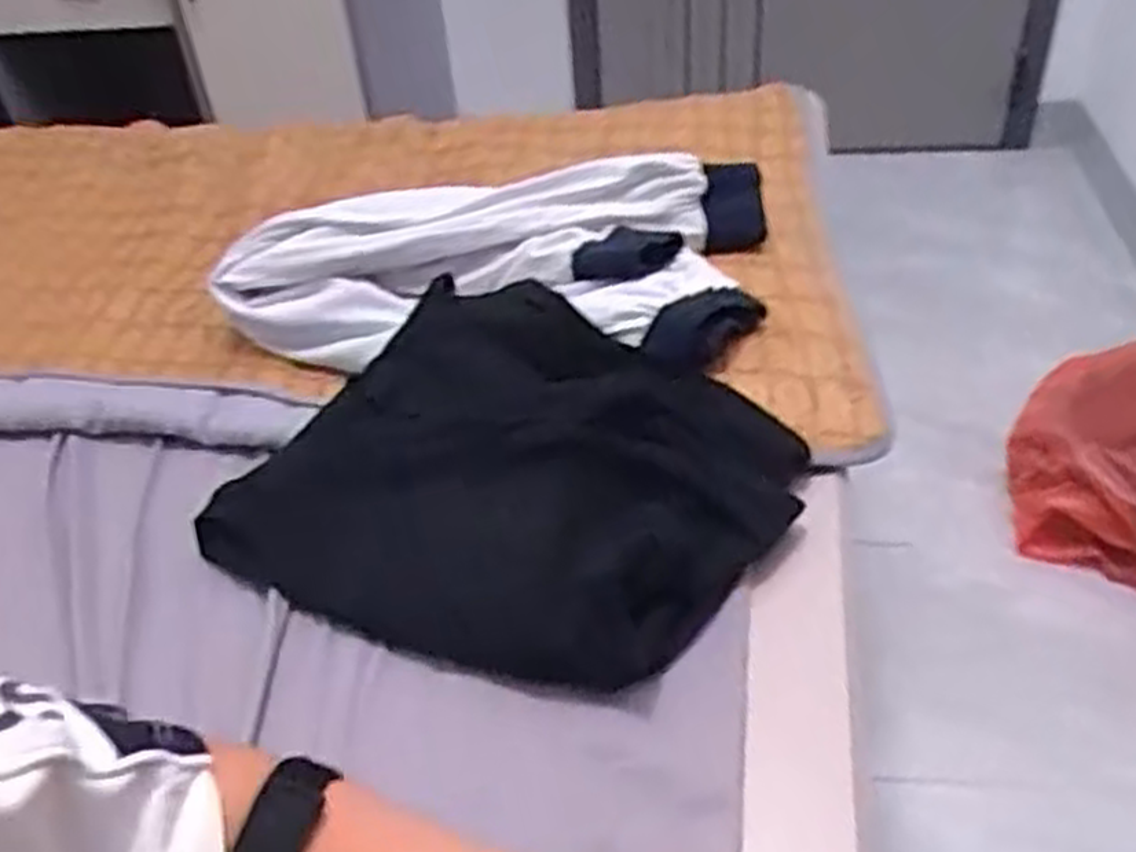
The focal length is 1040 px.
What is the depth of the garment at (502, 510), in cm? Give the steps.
Edge pixels: (195, 526), (809, 453)
Actual size ≈ 41.2 cm
Apparent size = sqrt((809 - 195)^2 + (526 - 453)^2) = 618 px
Depth = focal length * actual size / apparent size = 1040 * 41.2 / 618 = 69.3 cm
